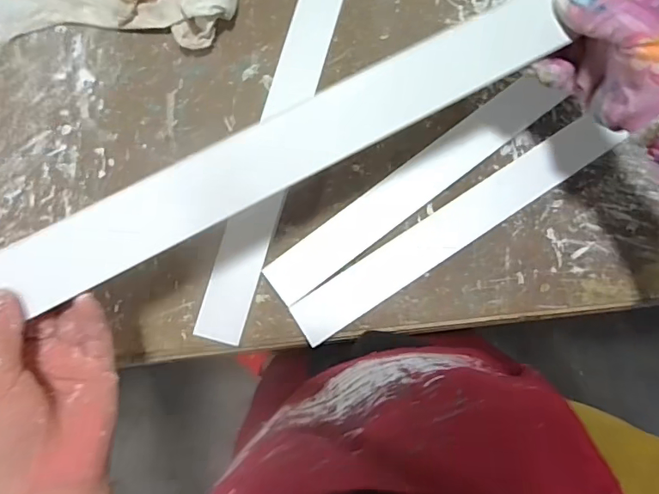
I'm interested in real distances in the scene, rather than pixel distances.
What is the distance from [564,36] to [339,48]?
215 mm

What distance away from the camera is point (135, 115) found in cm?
46.0

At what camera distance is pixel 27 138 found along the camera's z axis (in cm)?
46.2

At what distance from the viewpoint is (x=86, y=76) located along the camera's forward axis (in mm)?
465

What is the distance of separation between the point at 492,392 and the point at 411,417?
1.72 inches

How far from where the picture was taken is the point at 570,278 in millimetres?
427

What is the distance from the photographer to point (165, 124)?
1.503ft

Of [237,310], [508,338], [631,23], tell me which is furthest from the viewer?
[508,338]

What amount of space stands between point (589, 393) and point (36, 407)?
1.310 m

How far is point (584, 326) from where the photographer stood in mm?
1271

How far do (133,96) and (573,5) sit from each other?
14.98 inches

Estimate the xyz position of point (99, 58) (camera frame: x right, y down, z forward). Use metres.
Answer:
(-0.215, -0.179, 0.466)

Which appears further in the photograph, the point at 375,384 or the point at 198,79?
the point at 198,79

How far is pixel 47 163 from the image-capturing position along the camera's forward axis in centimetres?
45.9

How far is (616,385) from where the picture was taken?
1194mm

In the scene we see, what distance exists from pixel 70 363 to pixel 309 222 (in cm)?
21.2

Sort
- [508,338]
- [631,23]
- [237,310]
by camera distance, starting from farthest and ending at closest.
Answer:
[508,338], [237,310], [631,23]

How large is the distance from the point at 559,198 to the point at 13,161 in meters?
0.506

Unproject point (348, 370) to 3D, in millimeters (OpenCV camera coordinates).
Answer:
(14, 83, 329)

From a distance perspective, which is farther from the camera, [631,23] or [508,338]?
[508,338]

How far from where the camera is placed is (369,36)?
449 millimetres

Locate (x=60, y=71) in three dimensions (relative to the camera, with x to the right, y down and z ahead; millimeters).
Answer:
(-249, -165, 465)

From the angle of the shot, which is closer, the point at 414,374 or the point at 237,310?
the point at 414,374
